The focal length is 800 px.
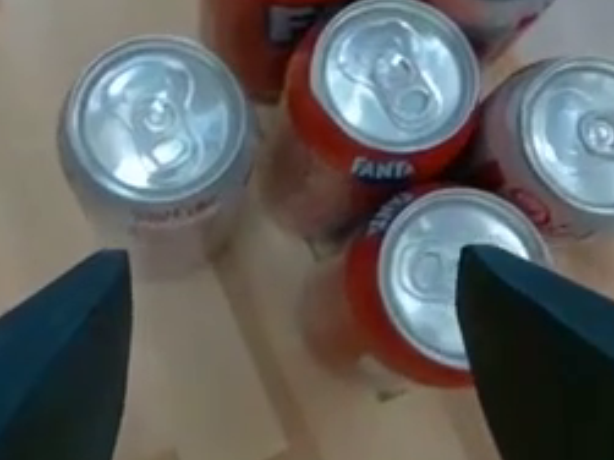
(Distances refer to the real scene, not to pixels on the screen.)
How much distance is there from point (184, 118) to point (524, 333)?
0.165 meters

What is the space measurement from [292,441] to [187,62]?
6.95 inches

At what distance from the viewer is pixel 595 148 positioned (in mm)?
262

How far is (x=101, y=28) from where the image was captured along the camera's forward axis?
1.209ft

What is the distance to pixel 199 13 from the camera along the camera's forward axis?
0.379 m

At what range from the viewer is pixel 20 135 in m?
0.351

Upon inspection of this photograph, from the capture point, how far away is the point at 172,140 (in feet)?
0.786

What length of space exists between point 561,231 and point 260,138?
152 millimetres

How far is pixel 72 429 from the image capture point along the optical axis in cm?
7.6

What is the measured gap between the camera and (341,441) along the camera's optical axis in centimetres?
35.0

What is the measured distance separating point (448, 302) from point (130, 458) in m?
0.163

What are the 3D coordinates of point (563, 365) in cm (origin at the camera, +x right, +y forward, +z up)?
(2.7, 8.8, -1.4)

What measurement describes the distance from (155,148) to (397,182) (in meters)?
0.080

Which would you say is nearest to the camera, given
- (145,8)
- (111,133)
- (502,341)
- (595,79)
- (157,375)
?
(502,341)

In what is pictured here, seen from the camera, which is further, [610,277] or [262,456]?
[610,277]

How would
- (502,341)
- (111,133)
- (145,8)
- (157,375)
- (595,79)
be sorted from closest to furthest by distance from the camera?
(502,341), (111,133), (595,79), (157,375), (145,8)

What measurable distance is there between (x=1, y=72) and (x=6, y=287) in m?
0.101

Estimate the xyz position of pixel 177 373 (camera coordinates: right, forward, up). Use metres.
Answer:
(-0.056, 0.343, -0.061)

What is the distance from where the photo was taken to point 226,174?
0.243 metres

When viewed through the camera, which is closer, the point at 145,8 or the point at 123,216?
the point at 123,216

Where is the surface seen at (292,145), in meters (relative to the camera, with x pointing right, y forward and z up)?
(-0.006, 0.279, 0.030)

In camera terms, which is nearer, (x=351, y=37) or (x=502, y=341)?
(x=502, y=341)

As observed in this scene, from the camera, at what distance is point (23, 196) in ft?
1.135
